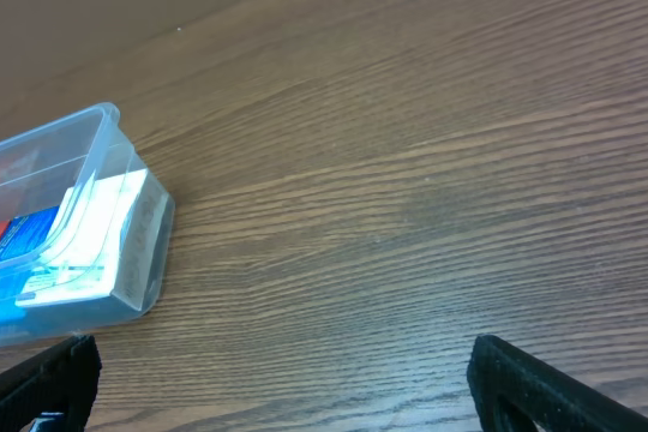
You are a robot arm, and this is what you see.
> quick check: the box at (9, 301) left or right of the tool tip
Pretty sure it's left.
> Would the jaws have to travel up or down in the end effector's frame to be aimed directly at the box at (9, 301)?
It's down.
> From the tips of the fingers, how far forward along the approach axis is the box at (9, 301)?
The box at (9, 301) is 0.155 m ahead.
